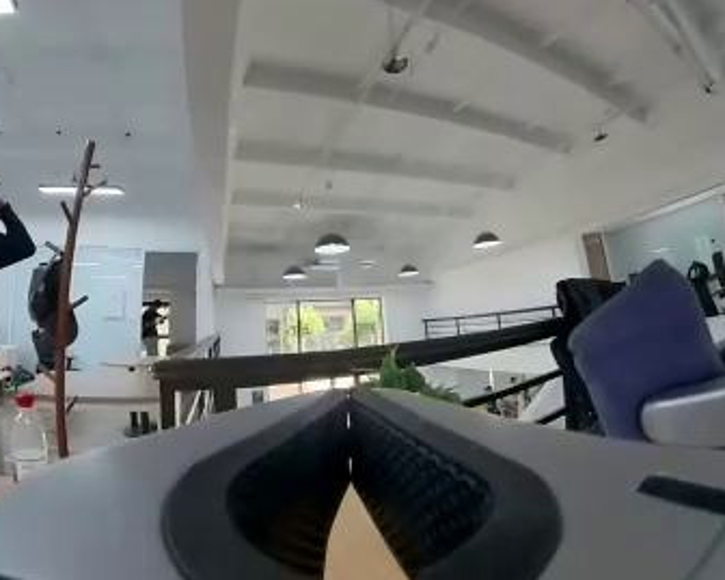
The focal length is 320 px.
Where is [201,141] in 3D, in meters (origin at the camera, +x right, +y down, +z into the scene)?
(-0.944, -0.847, 1.644)

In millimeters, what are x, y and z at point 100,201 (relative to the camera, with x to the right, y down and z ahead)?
(-4173, -1262, 4176)

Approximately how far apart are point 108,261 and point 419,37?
5240 millimetres

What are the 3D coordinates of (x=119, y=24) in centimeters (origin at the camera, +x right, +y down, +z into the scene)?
(-223.8, -233.3, 191.2)

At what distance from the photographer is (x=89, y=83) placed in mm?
2493

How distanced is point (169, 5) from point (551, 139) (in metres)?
5.745

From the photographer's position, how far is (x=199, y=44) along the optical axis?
3.117 ft

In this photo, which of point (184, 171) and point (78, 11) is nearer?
point (78, 11)

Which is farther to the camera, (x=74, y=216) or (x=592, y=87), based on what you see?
(x=592, y=87)

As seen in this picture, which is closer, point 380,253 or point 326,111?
point 326,111

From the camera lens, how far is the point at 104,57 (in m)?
2.222

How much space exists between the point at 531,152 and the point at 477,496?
6.370 meters

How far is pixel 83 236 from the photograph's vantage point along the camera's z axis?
4.044 meters

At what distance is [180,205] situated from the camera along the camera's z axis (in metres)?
4.773

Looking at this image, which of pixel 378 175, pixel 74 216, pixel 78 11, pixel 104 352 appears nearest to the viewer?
pixel 74 216

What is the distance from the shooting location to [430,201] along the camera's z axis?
21.590 ft

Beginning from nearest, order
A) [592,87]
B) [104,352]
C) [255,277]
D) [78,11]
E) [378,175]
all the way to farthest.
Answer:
[78,11], [592,87], [104,352], [378,175], [255,277]

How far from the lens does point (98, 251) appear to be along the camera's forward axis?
13.651ft

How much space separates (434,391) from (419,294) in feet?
21.633

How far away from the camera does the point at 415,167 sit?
5266mm

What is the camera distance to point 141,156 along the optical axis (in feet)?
13.582

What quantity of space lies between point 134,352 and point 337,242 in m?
3.451

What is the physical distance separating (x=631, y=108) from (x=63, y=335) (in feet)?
21.120
